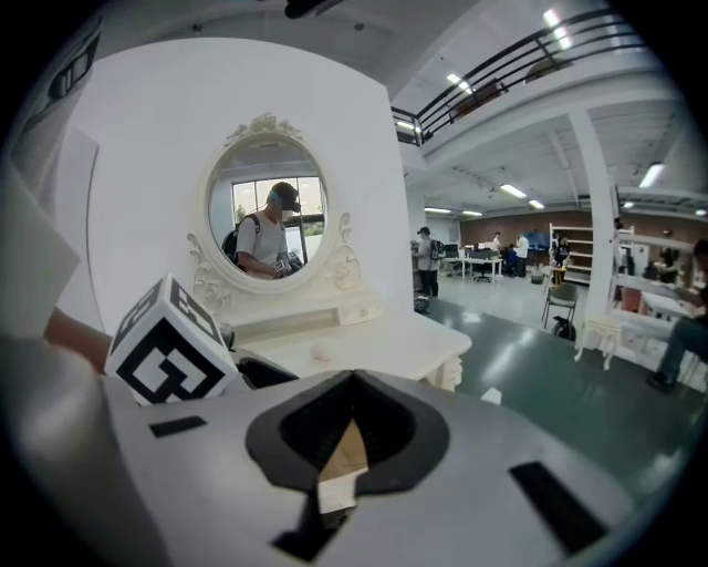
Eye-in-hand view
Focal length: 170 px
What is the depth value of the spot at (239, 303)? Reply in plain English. In this image, the depth of the spot at (239, 303) is roughly 556 mm.
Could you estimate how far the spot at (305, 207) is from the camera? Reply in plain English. The spot at (305, 207) has a depth from the camera of 633 mm.
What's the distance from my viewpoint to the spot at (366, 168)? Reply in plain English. The range from the camera to the spot at (366, 168) is 656 mm.
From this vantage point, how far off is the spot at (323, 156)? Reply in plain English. The camera sees the spot at (323, 156) at a depth of 556 mm.
